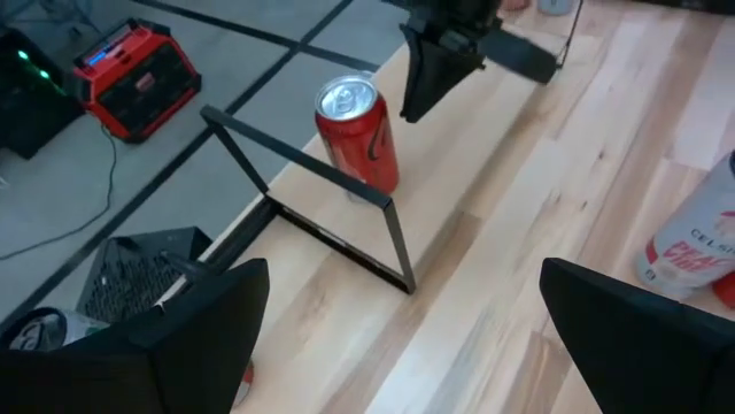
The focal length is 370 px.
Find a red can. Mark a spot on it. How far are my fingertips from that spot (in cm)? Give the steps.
Where the fingertips would meet: pixel (405, 275), depth ≈ 11.0 cm
Red can: pixel (353, 122), depth ≈ 31.3 cm
Ahead = object depth − fingertip depth = 31.3 − 11.0 = 20.3 cm
Right of the fingertips ≈ -2.5 cm
Down from the fingertips ≈ -9.3 cm
Total distance = √(ahead² + right² + down²) = √(20.3² + (-2.5)² + (-9.3)²) = 22.5 cm
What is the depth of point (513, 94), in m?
0.460
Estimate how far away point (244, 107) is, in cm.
183.3
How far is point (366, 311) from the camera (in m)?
0.392
